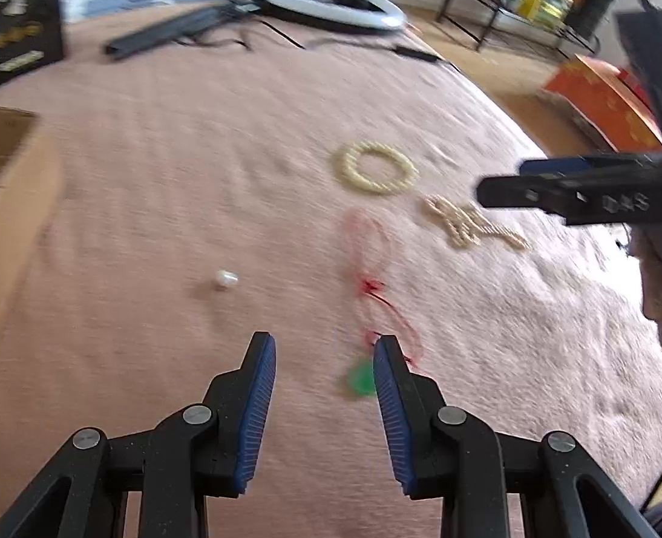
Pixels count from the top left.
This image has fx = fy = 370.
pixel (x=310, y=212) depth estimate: 246 millimeters.
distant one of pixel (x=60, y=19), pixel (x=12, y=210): Pixel (x=60, y=19).
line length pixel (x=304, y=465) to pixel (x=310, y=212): 157 millimeters.
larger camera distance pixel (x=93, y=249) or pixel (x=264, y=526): Pixel (x=93, y=249).
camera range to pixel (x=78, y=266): 182 millimeters.
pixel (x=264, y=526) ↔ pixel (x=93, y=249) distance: 179 millimeters.
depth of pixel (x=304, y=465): 164 millimeters.
